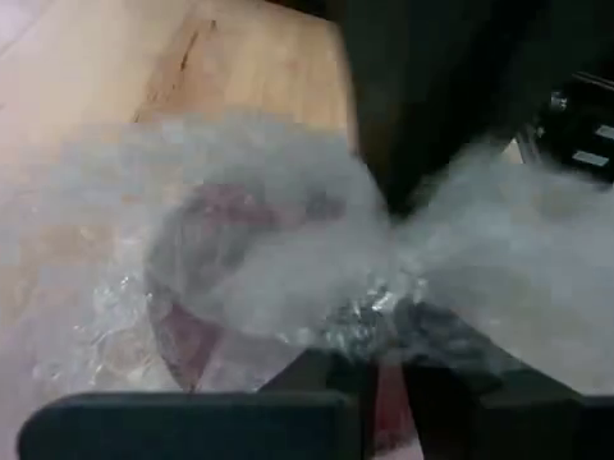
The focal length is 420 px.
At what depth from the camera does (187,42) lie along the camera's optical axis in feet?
1.05

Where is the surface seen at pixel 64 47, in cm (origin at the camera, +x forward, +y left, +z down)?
(28.9, 15.8, -12.0)

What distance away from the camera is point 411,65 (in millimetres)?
82

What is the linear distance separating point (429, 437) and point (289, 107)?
0.860 ft

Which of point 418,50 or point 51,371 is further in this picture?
point 51,371

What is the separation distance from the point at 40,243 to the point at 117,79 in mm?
130

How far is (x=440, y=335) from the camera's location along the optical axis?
7.5 centimetres

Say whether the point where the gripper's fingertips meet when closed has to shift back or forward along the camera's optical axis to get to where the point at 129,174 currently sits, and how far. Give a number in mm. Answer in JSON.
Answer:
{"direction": "forward", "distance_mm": 121}

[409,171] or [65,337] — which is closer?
[409,171]

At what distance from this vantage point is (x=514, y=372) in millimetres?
60

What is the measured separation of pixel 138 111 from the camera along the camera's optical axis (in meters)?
0.27

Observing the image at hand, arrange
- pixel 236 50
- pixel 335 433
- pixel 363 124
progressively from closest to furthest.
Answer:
pixel 335 433 < pixel 363 124 < pixel 236 50

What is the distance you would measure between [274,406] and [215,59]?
32.2 centimetres

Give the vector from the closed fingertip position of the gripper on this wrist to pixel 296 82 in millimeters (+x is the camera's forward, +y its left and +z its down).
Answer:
(213, 29, -133)

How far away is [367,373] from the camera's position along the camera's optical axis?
64 mm

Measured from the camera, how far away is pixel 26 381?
17.1 centimetres

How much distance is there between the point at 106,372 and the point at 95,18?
263 millimetres

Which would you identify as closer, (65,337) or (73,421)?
(73,421)

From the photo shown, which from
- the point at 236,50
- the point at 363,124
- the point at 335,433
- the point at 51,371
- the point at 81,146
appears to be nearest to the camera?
the point at 335,433

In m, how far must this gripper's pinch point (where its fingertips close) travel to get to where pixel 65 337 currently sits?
0.14

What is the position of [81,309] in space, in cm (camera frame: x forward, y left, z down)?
(18.6, 9.5, 3.4)

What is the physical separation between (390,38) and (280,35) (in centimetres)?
30.4

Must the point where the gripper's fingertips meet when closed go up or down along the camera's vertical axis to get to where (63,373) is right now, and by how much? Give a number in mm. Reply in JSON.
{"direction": "down", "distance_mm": 36}

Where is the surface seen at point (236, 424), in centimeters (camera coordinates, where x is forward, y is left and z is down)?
(3.5, 0.6, 1.6)

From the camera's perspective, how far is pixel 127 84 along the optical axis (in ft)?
0.93

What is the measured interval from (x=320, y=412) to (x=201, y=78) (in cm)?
30.3

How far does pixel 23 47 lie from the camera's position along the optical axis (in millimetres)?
282
